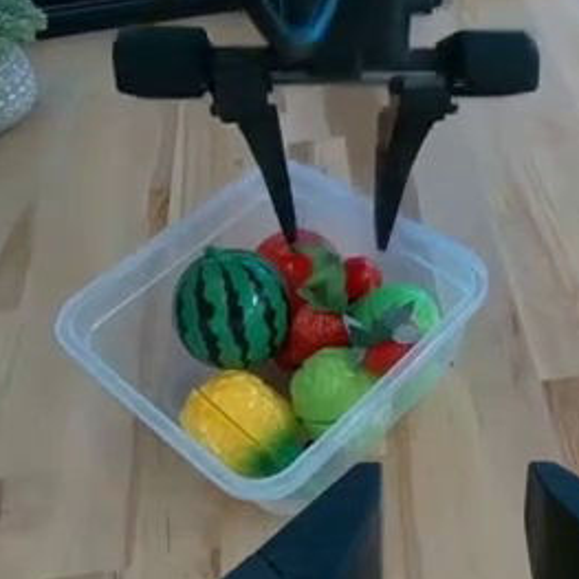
If the dark-striped watermelon at (x=230, y=309) marks the destination, how far should the tupperware at (x=454, y=269) travel left/right, up/down and forward/back as the camera sees it?
Left: 114 mm, down: 21 mm and back: 12 mm
Would the dark-striped watermelon be narrow enough for fingers opened to 43 mm?
No
